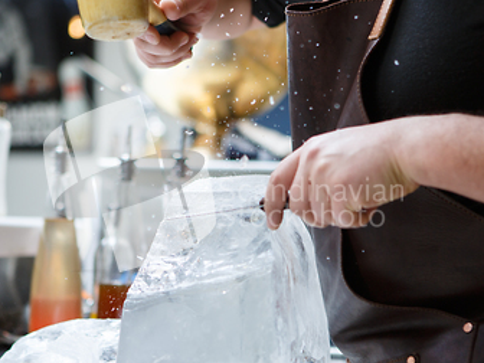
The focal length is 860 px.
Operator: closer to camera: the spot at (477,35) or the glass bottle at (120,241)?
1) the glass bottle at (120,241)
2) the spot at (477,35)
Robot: 2
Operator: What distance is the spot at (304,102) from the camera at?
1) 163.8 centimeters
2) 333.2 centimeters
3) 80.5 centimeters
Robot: 3
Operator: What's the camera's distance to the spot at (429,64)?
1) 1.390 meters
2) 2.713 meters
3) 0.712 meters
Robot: 3
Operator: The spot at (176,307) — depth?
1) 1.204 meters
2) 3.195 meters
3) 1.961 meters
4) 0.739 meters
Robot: 4
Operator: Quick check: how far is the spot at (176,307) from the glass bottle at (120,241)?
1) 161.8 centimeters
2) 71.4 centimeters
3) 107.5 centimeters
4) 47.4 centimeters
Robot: 4
